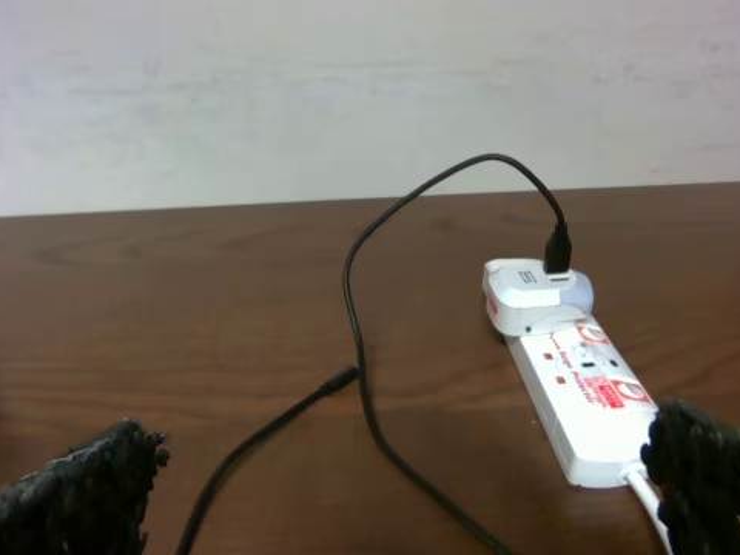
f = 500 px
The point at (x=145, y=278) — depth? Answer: 474 mm
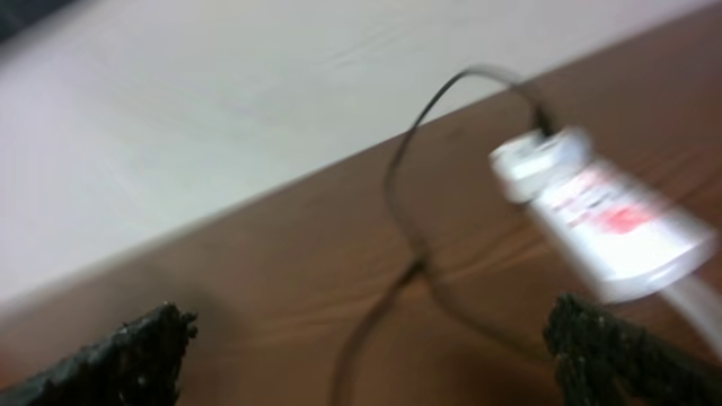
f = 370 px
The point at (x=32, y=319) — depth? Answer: 669 mm
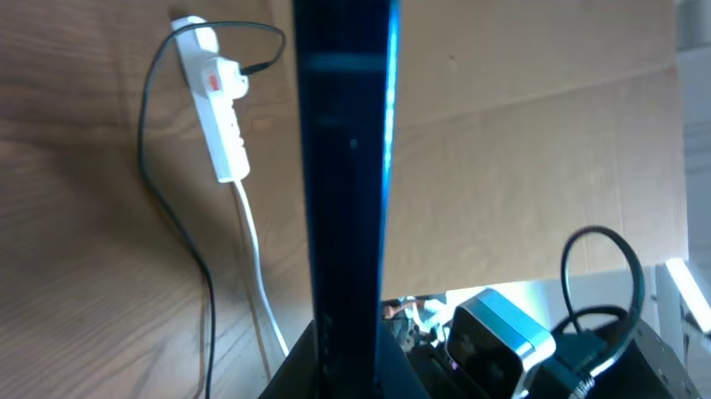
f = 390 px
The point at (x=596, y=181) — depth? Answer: 809 mm
